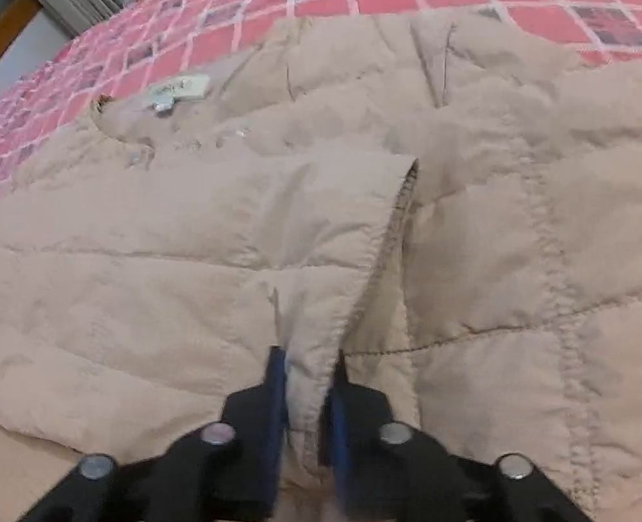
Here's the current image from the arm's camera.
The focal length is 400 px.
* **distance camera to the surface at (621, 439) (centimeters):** 7.9
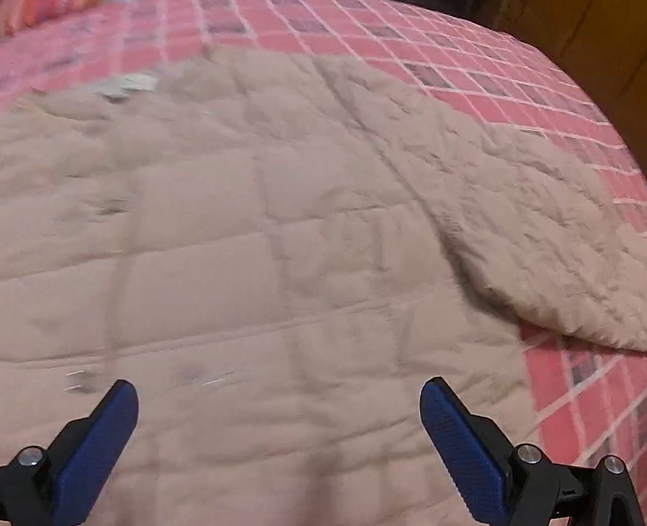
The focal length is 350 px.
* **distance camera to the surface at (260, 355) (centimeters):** 16.0
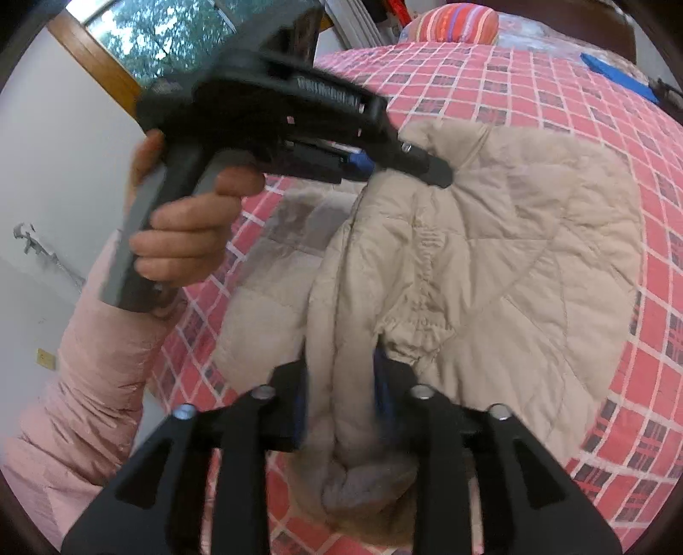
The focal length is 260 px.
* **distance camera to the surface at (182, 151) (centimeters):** 9.8
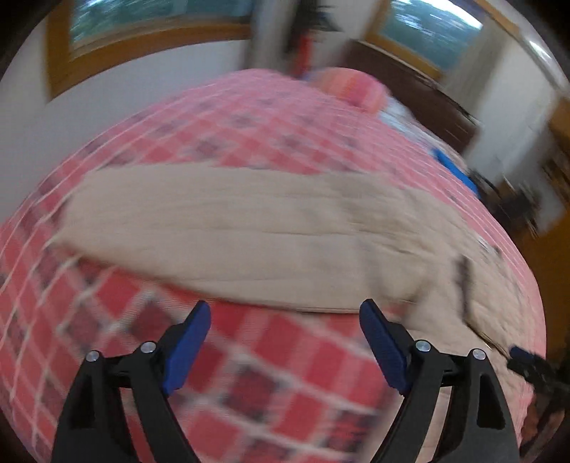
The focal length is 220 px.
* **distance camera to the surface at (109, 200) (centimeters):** 16.2
